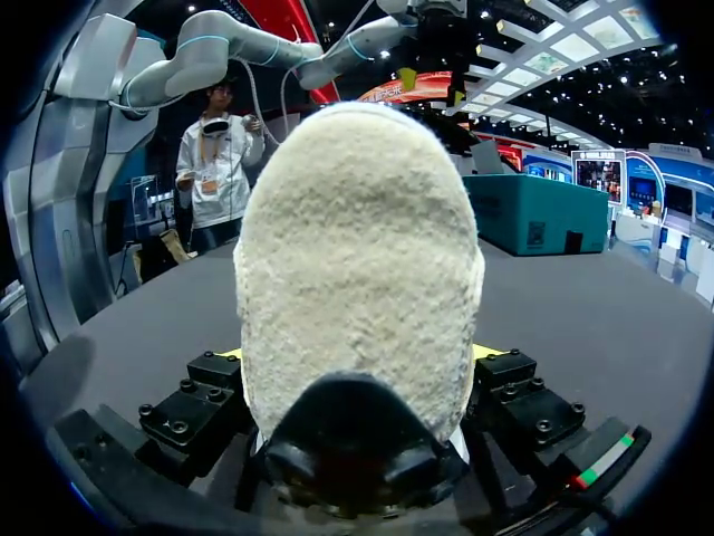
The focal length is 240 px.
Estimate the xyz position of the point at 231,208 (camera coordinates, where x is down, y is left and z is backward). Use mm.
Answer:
(-286, 766, -1219)

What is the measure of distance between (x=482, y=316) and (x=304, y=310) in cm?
18.9

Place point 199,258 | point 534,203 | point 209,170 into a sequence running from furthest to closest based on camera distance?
point 209,170 → point 199,258 → point 534,203

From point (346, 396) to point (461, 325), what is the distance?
0.104 feet

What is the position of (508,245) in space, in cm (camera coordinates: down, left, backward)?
(-2.2, -27.0, -37.8)

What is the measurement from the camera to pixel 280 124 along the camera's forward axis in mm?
2273

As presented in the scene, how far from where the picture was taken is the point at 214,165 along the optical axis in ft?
3.61

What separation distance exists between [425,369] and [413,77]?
0.38 metres

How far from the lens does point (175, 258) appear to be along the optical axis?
147.2cm

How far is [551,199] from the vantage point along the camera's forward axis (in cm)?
30.8

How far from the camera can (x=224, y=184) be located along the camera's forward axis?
3.790 ft

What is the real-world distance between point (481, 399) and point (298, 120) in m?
2.92

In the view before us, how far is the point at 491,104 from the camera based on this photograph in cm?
448.9

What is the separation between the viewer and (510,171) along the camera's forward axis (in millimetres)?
2384

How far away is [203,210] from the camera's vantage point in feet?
3.59

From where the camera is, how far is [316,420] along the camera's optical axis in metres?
0.04

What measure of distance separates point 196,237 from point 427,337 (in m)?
1.45

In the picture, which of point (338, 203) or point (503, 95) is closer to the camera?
point (338, 203)

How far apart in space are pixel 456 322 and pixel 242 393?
0.07 m

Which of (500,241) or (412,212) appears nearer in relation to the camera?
(412,212)

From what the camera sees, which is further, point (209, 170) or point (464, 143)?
point (464, 143)

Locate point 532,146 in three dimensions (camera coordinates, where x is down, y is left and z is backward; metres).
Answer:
(-2.993, -4.641, -4.678)

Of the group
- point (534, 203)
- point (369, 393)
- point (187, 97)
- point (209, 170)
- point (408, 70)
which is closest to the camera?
point (369, 393)
